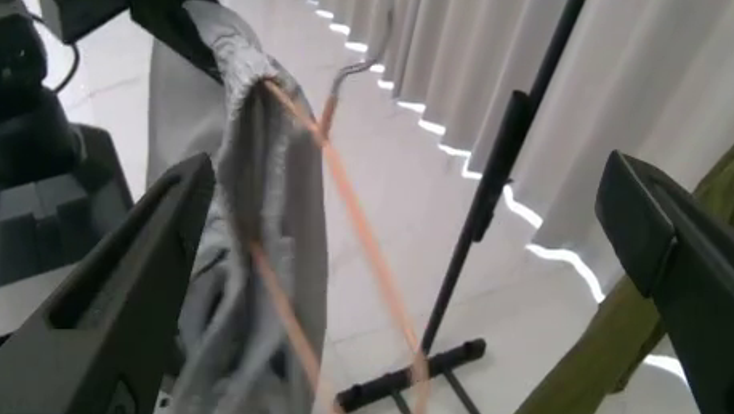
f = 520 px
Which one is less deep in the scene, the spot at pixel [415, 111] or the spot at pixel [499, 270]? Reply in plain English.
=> The spot at pixel [499, 270], it seems.
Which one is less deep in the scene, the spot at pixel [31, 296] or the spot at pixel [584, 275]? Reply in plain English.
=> The spot at pixel [31, 296], it seems.
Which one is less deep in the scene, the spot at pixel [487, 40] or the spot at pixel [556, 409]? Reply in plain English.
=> The spot at pixel [556, 409], it seems.
